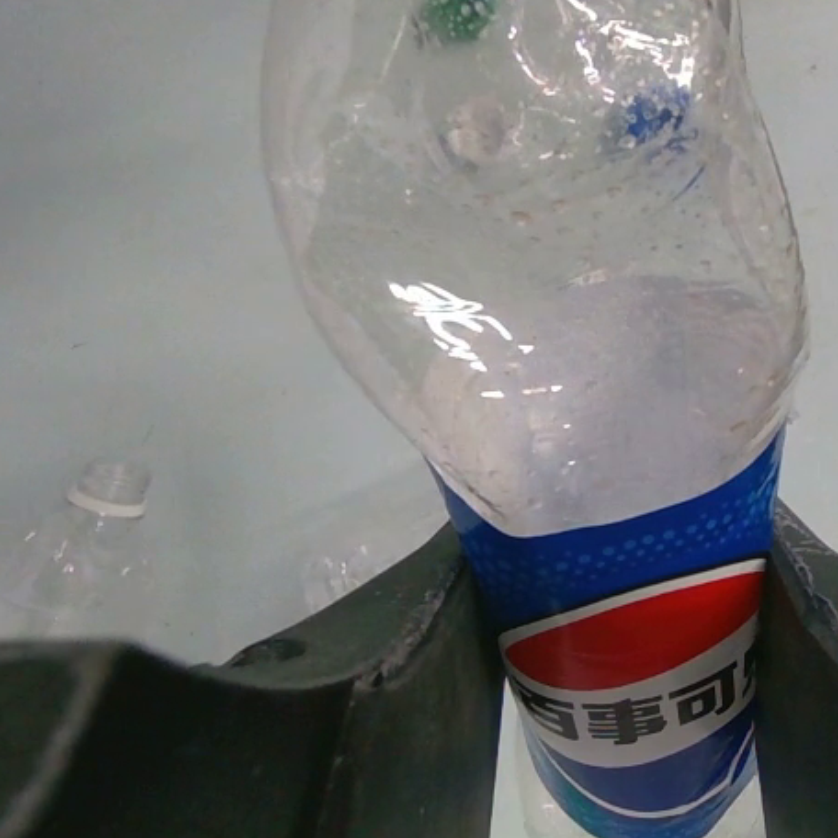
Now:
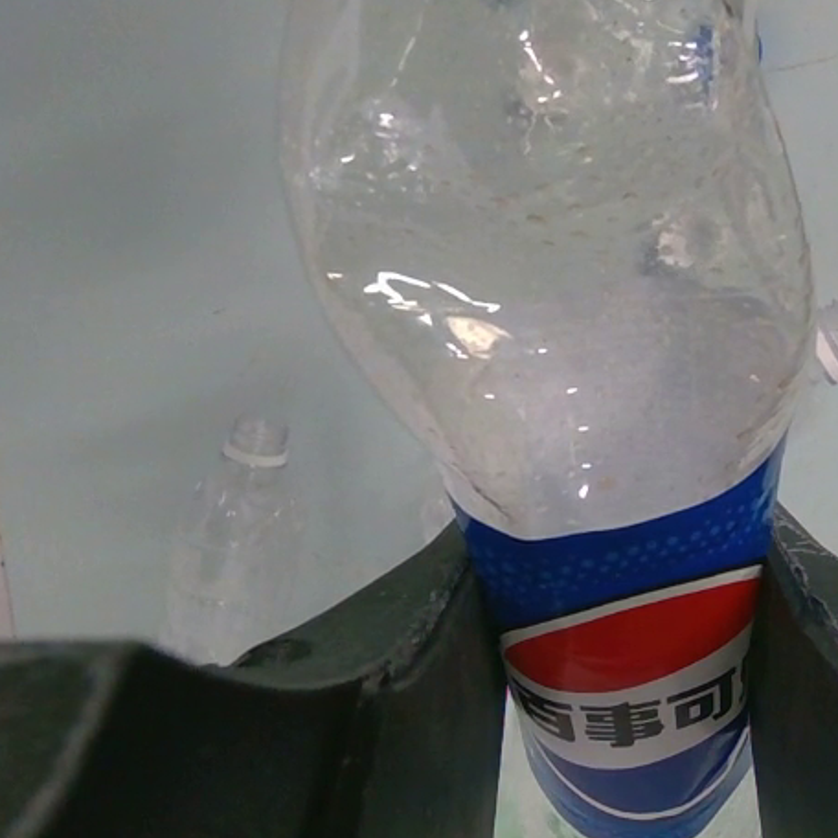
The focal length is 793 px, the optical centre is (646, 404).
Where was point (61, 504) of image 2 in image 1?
out of view
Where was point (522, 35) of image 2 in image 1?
moved
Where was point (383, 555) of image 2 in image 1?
[246, 624]
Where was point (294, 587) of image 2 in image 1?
hidden
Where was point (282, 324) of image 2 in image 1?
[154, 363]
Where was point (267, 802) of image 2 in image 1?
on the gripper
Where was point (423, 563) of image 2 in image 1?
on the gripper
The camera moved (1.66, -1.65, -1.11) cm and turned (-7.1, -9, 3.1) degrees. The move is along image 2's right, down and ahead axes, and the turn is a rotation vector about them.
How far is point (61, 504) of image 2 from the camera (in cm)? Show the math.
Same point in image 1: out of view, so can't triangulate
Estimated depth ≈ 53.1 cm
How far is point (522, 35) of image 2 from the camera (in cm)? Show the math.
Same point in image 1: it moved, so can't triangulate
Estimated depth ≈ 7.2 cm
